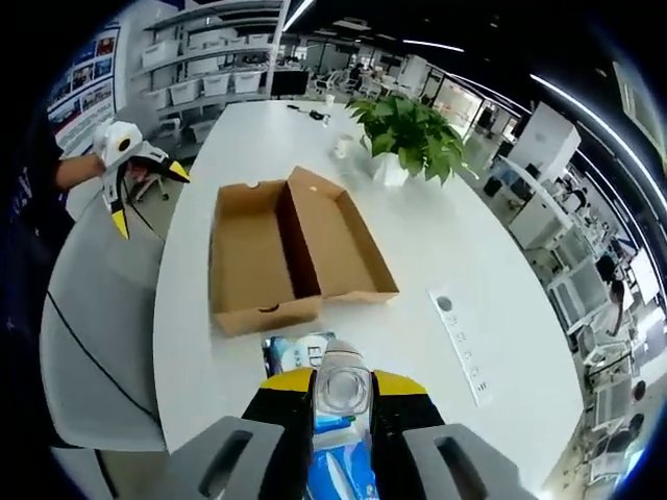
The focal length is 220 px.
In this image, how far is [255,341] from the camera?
32.4cm

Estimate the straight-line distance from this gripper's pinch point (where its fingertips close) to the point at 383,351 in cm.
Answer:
26.1

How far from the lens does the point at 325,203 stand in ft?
1.65

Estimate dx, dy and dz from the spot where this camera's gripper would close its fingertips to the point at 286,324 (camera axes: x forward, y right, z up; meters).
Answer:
(0.210, -0.105, -0.034)

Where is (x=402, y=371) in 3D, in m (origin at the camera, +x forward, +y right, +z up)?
(0.350, 0.103, -0.181)

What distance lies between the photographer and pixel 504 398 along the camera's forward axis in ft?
1.12

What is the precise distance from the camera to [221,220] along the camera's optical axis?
415 mm

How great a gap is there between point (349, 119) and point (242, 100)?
1.25m

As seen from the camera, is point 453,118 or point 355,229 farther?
point 453,118

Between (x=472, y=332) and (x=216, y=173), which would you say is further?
(x=216, y=173)

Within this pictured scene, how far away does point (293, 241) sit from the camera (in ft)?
1.34

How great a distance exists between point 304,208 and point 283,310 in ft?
0.70

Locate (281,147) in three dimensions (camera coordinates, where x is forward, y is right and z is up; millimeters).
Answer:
(709, -235, 455)

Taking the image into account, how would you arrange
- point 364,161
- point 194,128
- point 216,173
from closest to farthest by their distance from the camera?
point 216,173
point 364,161
point 194,128

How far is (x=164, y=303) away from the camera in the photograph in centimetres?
30.6

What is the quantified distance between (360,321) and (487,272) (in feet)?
1.47

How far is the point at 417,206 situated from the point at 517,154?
5.08 metres

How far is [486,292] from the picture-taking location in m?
0.52

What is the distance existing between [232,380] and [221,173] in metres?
0.58

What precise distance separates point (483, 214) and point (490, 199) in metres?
2.97

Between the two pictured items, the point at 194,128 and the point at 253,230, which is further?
the point at 194,128

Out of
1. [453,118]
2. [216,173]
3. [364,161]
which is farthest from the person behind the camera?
[453,118]

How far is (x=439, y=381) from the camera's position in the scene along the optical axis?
34.9cm

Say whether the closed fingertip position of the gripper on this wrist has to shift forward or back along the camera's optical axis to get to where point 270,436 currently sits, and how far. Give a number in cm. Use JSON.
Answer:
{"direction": "back", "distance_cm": 8.0}

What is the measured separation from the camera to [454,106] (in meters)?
4.36

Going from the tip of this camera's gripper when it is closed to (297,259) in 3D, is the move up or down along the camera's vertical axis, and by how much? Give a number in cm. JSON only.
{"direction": "up", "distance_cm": 7.2}

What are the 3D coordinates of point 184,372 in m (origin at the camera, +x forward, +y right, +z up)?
(0.256, -0.257, -0.167)
